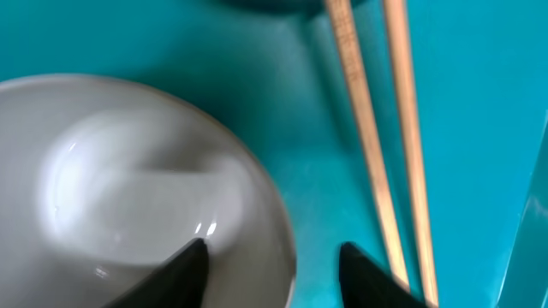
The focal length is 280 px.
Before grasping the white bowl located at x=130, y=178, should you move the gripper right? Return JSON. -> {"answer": false}
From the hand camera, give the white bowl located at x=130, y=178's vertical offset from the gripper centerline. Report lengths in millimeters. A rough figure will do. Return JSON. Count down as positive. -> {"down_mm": -7}
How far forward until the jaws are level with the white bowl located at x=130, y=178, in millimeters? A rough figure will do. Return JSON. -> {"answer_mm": 38}
